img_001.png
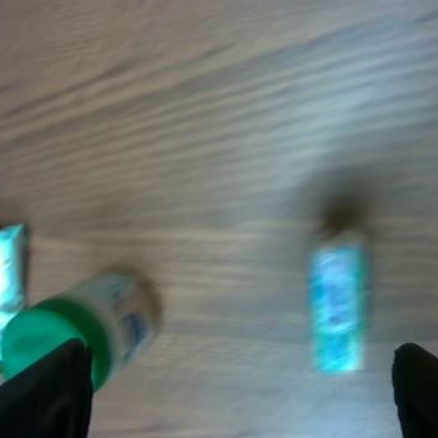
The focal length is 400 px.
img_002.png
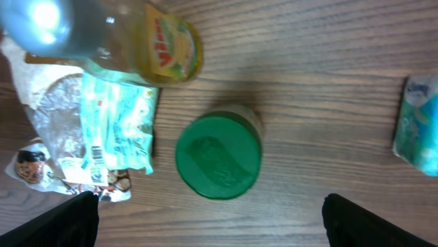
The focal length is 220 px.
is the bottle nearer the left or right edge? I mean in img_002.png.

left

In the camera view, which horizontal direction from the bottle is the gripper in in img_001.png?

right

